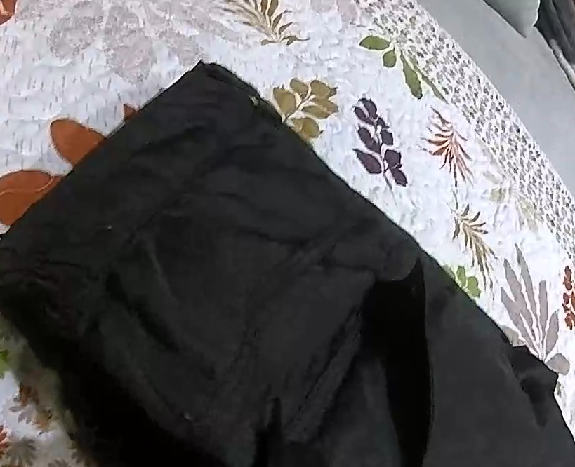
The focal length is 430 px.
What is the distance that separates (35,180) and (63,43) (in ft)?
0.307

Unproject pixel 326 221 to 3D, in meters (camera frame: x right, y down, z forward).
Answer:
(0.018, -0.006, 0.199)

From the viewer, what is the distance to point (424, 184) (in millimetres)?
372

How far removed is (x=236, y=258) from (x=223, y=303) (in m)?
0.021

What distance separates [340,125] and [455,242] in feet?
0.477

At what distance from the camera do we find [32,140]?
17.4cm

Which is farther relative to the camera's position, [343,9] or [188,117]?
[343,9]

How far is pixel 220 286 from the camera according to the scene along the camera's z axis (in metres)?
0.153

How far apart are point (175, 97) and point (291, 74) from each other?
0.511ft

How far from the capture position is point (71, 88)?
0.197 metres

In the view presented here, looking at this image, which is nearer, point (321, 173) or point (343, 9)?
point (321, 173)

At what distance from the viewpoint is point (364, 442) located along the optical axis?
6.88 inches

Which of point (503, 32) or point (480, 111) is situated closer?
point (480, 111)

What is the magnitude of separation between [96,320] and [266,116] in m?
0.132

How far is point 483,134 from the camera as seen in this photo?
0.516 meters

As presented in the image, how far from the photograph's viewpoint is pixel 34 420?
0.131 metres

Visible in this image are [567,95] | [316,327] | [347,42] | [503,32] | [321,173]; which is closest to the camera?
[316,327]

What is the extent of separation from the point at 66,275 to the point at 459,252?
0.325m

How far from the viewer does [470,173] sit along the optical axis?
0.451 m

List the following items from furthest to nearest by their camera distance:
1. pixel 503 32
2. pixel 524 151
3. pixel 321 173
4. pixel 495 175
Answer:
pixel 503 32 → pixel 524 151 → pixel 495 175 → pixel 321 173

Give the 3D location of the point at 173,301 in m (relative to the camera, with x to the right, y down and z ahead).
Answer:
(-0.038, 0.022, 0.138)

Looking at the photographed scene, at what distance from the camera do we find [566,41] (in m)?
1.045

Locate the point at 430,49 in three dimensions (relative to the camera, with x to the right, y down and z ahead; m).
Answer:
(0.194, -0.256, 0.529)
